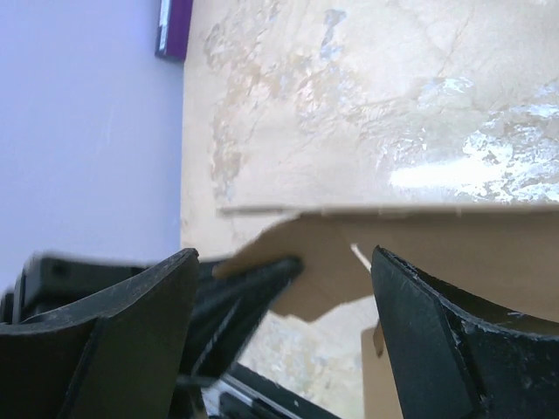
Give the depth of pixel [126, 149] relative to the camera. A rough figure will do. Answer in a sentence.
The camera is separated from pixel [126, 149] by 24 inches.

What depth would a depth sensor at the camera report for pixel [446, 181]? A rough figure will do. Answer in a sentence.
The distance from the camera to pixel [446, 181] is 12 inches.

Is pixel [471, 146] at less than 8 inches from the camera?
No

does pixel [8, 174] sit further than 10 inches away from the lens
Yes

